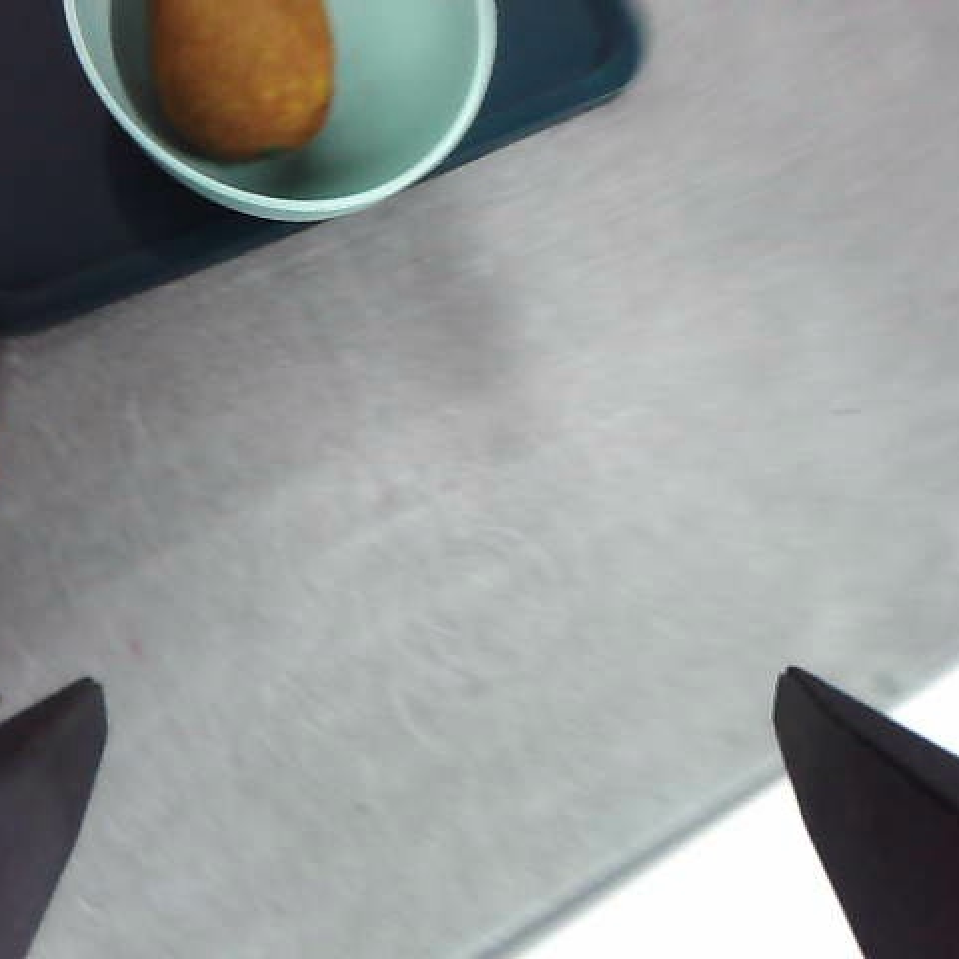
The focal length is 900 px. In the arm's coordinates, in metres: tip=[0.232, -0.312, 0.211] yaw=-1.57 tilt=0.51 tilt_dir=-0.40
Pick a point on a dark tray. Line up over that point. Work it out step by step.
Dark tray: pixel (32, 214)
Spot straight below the gripper: (328, 626)
Offset right in the picture ≈ -0.096 m
Offset up in the picture ≈ 0.133 m
Picture right, in the arm's axes = (cos(yaw), sin(yaw)) = (cos(-1.57), sin(-1.57)) = (0.001, -1.000)
Picture up, in the arm's axes = (-sin(yaw), cos(yaw)) = (1.000, 0.001)
Move = offset right · picture right + offset up · picture up = -0.096 · (0.001, -1.000) + 0.133 · (1.000, 0.001) = (0.133, 0.096) m
Goal = tip + move = (0.232, -0.312) + (0.133, 0.096) = (0.365, -0.216) m
Distance to move = √(0.133² + 0.096²) = 0.164 m
Already lined up (within 0.02 m)? 0.164 ≥ 0.02, so no
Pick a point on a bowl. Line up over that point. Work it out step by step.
Bowl: pixel (414, 58)
Spot straight below the gripper: (328, 626)
Offset right in the picture ≈ 0.023 m
Offset up in the picture ≈ 0.186 m
Picture right, in the arm's axes = (cos(yaw), sin(yaw)) = (cos(-1.57), sin(-1.57)) = (0.001, -1.000)
Picture up, in the arm's axes = (-sin(yaw), cos(yaw)) = (1.000, 0.001)
Move = offset right · picture right + offset up · picture up = 0.023 · (0.001, -1.000) + 0.186 · (1.000, 0.001) = (0.186, -0.023) m
Goal = tip + move = (0.232, -0.312) + (0.186, -0.023) = (0.418, -0.335) m
Distance to move = √(0.186² + (-0.023)²) = 0.187 m
Already lined up (within 0.02 m)? 0.187 ≥ 0.02, so no
